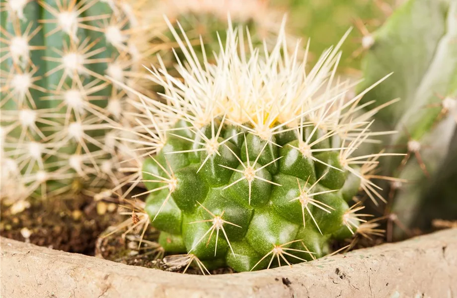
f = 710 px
> From the camera's point of view, is the cactus crown at 254,156 more than 6.4 centimeters away? Answer yes or no.
Yes.
> Along the viewing direction, how far away is point 110,162?
Roughly 20.3 centimeters from the viewpoint.
> What's the depth of point 419,109 in this frame?
It's roughly 19.6 centimeters from the lens.
> Tell me how far into the scene point 67,135 sits, measured from the camera.
Depth: 19.6 centimeters.
